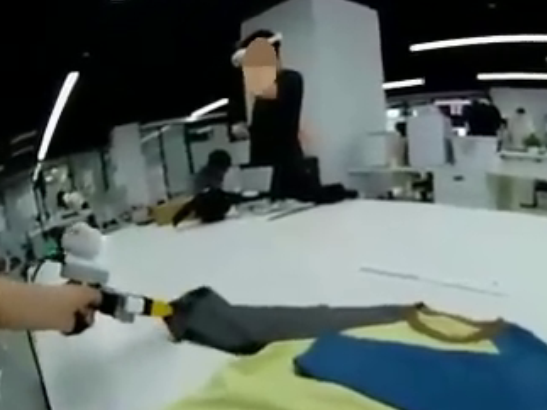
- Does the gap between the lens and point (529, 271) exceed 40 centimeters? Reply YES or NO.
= YES
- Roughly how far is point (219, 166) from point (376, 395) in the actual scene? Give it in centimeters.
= 312.2
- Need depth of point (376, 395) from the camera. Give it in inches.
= 11.4
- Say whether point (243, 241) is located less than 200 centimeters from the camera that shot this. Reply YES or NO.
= YES
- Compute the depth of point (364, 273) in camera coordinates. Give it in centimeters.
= 61.5
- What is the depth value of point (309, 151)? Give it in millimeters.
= 3157
